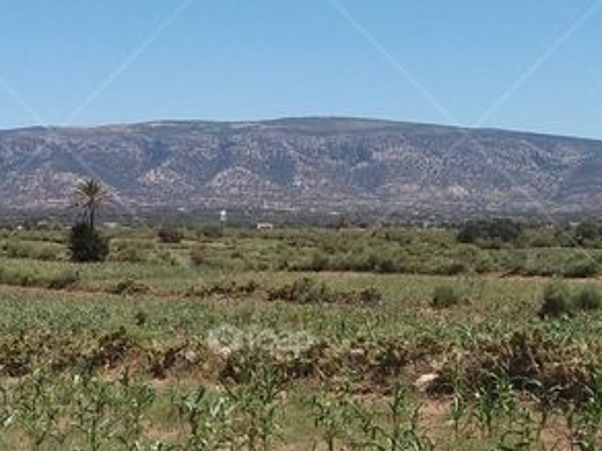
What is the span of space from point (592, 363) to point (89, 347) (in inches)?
263

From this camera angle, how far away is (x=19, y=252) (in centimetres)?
5731

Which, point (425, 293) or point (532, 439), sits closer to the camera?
point (532, 439)

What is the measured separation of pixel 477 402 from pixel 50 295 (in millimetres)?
25412

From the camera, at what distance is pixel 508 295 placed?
106 ft

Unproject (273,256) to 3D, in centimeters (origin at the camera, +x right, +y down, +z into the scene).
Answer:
(-146, 158, 5616)

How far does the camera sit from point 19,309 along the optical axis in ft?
84.6

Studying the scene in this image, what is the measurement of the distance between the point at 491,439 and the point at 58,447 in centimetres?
348

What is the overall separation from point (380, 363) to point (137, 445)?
4.57m

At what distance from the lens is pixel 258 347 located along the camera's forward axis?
1342 cm

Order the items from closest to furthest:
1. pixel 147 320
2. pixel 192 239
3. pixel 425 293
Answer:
1. pixel 147 320
2. pixel 425 293
3. pixel 192 239

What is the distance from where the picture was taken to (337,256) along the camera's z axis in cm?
5545

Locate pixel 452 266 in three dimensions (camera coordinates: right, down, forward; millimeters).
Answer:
(6616, 1869, 50301)

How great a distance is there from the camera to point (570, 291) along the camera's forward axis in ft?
97.3

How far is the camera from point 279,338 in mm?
14017

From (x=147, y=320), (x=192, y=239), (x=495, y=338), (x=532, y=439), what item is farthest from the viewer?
(x=192, y=239)

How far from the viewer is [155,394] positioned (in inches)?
452

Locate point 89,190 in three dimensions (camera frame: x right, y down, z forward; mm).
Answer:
(-13453, -2189, 70658)

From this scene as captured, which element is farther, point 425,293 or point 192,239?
point 192,239

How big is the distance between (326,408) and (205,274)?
33.9 metres

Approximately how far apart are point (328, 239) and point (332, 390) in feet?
209

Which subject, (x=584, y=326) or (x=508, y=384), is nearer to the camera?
(x=508, y=384)

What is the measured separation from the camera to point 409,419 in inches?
392
